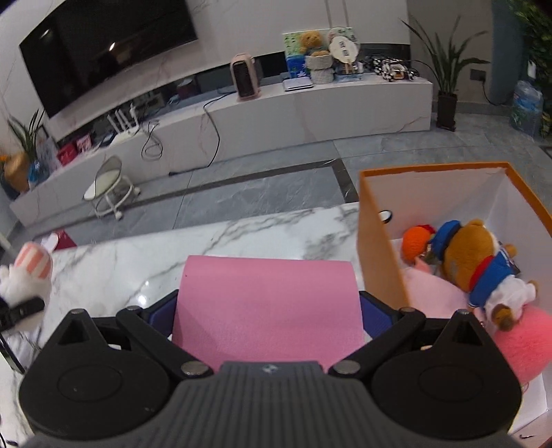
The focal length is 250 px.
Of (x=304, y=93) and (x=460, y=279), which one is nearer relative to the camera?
(x=460, y=279)

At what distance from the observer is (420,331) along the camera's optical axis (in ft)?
0.25

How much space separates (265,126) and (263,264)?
125.8 centimetres

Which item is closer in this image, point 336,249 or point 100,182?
point 336,249

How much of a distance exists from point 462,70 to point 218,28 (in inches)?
63.16

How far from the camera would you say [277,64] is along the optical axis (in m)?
1.27

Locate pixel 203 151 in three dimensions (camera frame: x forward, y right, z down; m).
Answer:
(1.350, -0.376, -0.444)

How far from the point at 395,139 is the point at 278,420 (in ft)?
4.82

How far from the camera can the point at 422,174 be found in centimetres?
23.6

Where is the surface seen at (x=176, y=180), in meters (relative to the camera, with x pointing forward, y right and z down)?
(1.388, -0.541, -0.296)

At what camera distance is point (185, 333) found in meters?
0.11

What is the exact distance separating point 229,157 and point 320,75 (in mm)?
668

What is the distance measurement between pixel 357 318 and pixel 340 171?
1.09m

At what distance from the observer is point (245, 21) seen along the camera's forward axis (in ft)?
3.42

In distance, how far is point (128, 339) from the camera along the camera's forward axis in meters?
0.08

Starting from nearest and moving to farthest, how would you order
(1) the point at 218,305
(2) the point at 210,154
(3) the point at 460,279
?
(1) the point at 218,305 < (3) the point at 460,279 < (2) the point at 210,154

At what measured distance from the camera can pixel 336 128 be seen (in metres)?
1.27

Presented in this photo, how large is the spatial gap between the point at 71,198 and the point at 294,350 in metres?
2.08

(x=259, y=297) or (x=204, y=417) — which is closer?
(x=204, y=417)

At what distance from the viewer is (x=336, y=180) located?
1084mm

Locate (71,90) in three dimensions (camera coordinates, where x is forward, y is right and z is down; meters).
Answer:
(1.089, -1.277, -0.905)

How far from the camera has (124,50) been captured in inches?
39.16

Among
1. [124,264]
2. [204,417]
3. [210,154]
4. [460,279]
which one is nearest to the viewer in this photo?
[204,417]
